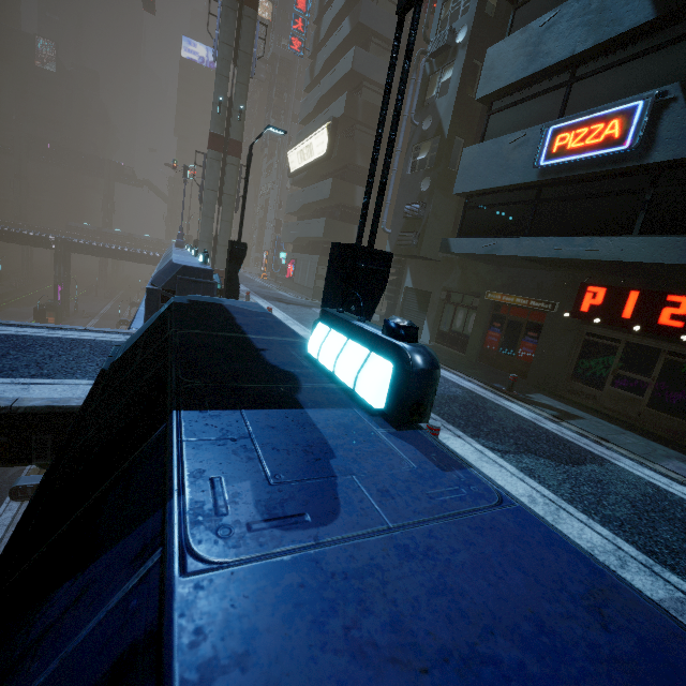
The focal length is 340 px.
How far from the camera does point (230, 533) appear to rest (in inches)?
35.8

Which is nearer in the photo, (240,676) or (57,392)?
(240,676)

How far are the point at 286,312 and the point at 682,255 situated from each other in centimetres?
1536

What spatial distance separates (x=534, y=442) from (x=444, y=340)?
962 cm

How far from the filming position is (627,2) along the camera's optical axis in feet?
25.2

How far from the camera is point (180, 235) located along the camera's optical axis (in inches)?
1183

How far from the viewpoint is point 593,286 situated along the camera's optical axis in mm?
10375

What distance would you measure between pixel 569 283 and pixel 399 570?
42.4ft

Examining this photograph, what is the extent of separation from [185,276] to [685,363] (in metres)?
14.1

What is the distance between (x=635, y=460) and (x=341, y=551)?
921cm

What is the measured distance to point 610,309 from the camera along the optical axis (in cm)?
993

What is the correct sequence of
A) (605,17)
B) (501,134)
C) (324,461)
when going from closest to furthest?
(324,461), (605,17), (501,134)

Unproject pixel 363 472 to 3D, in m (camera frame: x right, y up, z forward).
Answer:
(0.08, -0.49, 1.31)

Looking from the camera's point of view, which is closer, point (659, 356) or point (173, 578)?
point (173, 578)

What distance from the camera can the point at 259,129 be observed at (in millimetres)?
62312

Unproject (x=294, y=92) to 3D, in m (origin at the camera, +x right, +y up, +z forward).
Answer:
(-6.82, 35.03, 48.00)

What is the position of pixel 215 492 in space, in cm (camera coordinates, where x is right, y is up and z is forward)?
(-39, -46, 105)

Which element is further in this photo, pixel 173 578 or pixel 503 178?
pixel 503 178

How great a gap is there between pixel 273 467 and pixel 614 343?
1239 centimetres

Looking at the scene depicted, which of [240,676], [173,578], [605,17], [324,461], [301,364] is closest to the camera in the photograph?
[240,676]

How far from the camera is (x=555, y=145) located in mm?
8781

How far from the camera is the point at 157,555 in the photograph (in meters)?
0.85

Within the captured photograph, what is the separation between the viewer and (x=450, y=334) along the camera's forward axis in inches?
640
